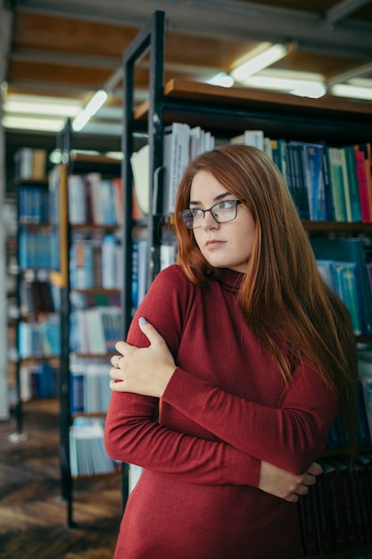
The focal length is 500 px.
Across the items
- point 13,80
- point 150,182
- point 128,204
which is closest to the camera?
point 150,182

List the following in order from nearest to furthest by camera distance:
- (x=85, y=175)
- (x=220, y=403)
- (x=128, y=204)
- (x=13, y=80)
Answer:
(x=220, y=403)
(x=128, y=204)
(x=85, y=175)
(x=13, y=80)

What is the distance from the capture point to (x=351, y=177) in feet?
6.11

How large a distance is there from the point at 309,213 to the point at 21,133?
27.3 feet

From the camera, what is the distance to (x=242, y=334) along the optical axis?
45.1 inches

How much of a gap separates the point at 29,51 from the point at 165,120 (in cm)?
440

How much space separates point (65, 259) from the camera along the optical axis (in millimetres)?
2771

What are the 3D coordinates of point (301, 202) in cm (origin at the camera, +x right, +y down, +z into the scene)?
(41, -27, 178)

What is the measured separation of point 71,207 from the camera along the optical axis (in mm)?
3316

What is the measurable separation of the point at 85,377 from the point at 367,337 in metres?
1.70

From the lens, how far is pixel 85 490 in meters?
3.14

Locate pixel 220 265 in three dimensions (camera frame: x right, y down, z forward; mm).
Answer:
(81, -32, 1178)

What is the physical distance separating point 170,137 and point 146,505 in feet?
3.56

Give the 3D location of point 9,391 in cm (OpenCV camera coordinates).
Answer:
(-166, 105, 474)

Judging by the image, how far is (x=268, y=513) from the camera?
1081 mm

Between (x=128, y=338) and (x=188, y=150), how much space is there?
0.77m

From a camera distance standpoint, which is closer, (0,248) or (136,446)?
(136,446)

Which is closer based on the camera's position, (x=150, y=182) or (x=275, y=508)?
(x=275, y=508)

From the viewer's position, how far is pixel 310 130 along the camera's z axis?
1852 millimetres

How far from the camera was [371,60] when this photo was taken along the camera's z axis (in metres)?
5.54

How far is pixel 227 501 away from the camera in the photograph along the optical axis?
3.39 ft

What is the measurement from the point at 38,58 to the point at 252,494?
217 inches

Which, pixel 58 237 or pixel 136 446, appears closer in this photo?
pixel 136 446
